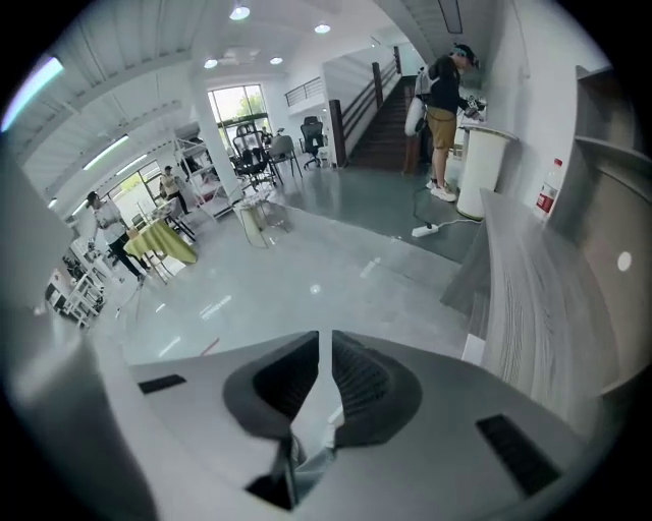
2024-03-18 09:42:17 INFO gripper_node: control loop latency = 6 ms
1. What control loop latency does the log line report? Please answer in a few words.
6 ms
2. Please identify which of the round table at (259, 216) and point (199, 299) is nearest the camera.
Point (199, 299)
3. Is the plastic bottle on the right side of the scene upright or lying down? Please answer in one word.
Upright
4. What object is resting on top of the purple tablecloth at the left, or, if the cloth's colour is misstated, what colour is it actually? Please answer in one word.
Green
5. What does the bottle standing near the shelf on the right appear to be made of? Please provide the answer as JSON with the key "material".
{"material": "plastic"}
